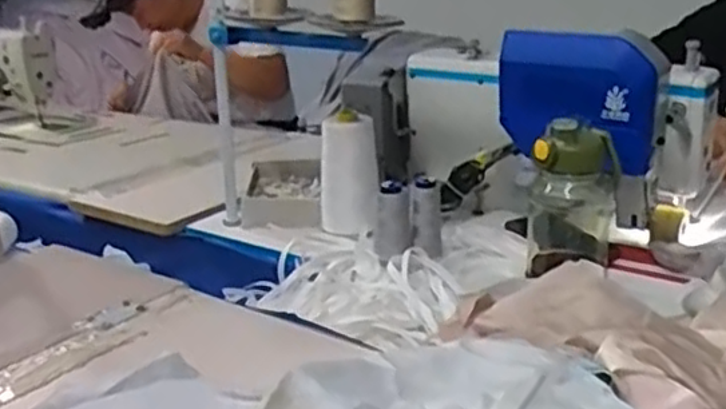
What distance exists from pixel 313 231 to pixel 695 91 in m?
0.54

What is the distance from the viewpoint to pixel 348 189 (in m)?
1.15

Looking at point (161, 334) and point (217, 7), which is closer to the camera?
point (161, 334)

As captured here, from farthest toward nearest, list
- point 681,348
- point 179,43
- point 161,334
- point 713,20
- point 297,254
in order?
point 179,43 → point 713,20 → point 297,254 → point 161,334 → point 681,348

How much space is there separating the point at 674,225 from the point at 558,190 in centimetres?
23.7

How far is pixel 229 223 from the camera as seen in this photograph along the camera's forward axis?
4.042 ft

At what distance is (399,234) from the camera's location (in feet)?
3.38

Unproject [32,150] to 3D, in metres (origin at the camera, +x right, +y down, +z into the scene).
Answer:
(-0.742, -0.122, 1.860)

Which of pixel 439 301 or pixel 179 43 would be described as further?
pixel 179 43

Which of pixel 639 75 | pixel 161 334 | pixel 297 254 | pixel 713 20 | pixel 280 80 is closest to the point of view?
pixel 161 334

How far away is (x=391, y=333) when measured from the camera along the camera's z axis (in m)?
0.90

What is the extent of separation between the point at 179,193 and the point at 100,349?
76.5cm

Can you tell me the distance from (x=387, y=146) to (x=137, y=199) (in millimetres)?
512

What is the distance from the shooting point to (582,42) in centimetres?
99.6

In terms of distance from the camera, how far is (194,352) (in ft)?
2.61

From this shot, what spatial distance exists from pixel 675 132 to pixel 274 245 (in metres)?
0.56

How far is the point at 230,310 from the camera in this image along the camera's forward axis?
88.0 centimetres

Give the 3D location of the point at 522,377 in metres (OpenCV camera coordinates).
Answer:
(0.133, 0.144, 0.679)

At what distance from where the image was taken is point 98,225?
140.6cm

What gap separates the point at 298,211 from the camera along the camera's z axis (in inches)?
47.70

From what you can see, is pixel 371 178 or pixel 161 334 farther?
pixel 371 178

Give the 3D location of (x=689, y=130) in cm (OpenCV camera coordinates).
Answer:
(41.7, -9.5, 103.1)

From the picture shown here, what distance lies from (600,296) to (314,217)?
519 mm
